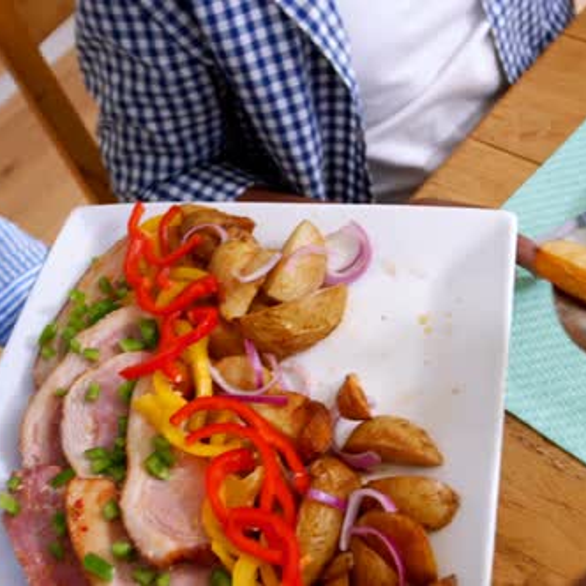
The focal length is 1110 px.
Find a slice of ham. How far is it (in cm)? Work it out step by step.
Location: (163, 498)
Opposite edges: (136, 385), (179, 560)
Size in pixels = sqrt((179 - 136)^2 + (560 - 385)^2) = 180 px
Real size: about 9.4 cm
Depth = focal length * real size / size in pixels = 1110 * 9.4 / 180 = 58.0 cm
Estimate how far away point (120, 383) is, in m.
0.636
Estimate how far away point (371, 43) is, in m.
0.787
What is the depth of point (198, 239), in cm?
66.3
